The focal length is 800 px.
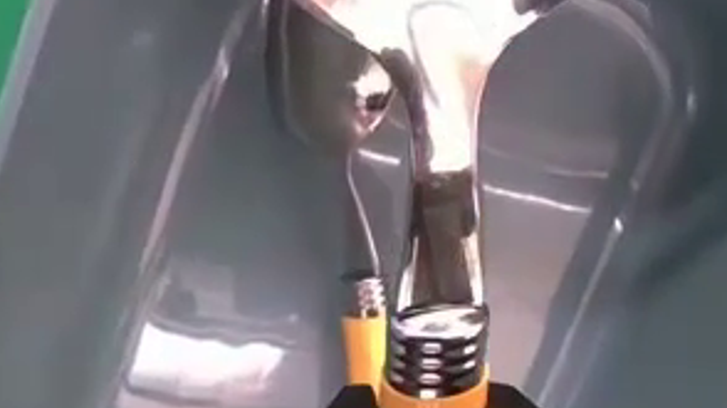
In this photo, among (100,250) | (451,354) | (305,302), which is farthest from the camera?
(305,302)

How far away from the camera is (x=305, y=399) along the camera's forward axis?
195mm

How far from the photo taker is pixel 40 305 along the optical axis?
15.3 cm

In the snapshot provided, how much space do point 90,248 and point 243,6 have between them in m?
0.06

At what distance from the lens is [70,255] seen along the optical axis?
0.16 metres

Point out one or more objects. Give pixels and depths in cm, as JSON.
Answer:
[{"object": "orange-handled spoon", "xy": [421, 1], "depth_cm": 9.1}]

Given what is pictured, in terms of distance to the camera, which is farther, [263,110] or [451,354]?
[263,110]

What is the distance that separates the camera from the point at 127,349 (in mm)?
190

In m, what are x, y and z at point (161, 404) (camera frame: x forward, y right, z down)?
(0.192, -0.049, 0.049)

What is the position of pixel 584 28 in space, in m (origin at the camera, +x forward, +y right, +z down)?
(0.194, 0.052, -0.041)

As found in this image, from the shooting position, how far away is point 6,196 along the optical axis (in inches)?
4.56

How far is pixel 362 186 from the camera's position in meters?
0.19

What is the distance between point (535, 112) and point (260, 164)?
0.07 m

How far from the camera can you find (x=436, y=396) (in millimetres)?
92

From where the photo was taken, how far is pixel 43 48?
0.363 feet

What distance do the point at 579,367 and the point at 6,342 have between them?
132 millimetres

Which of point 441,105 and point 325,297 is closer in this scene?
point 441,105

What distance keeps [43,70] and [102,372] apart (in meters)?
0.10
